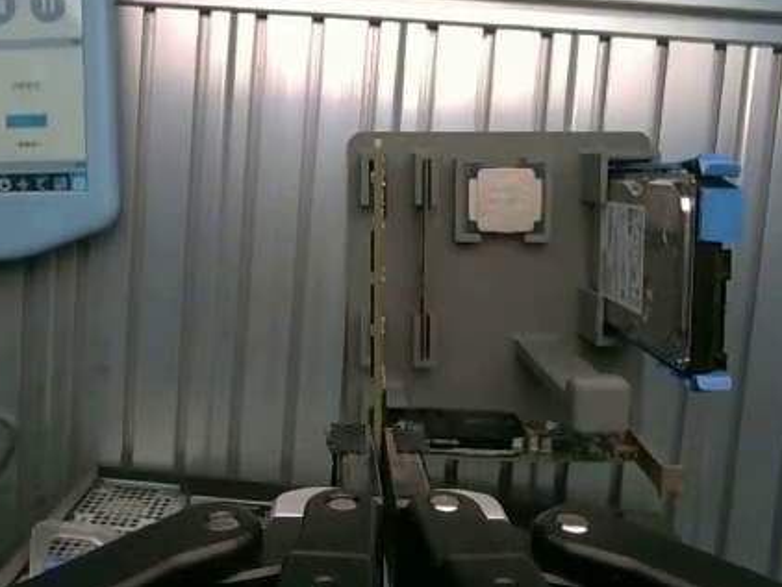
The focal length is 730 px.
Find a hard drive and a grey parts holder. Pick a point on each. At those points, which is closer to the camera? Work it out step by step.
Hard drive: at (666, 223), depth ≈ 38.1 cm
Grey parts holder: at (493, 313), depth ≈ 51.2 cm
Compare the depths: 38.1 < 51.2
Answer: hard drive
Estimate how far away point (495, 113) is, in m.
0.51
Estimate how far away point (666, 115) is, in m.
0.51
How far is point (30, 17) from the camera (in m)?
0.49
